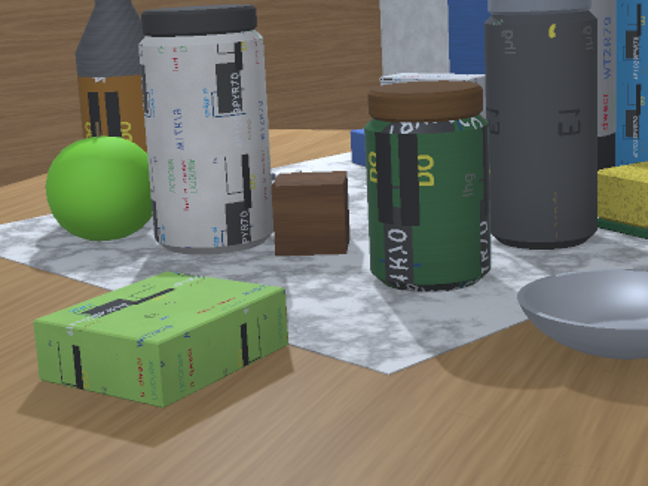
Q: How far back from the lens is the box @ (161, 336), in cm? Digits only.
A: 47.6
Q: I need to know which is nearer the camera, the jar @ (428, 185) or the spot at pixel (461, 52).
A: jar @ (428, 185)
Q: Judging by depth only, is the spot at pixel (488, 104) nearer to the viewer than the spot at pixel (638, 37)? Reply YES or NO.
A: YES
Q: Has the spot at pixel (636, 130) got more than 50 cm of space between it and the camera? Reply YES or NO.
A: YES
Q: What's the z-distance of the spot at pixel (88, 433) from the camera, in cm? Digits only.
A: 45.4
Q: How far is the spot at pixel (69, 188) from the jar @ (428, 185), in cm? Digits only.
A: 25.3
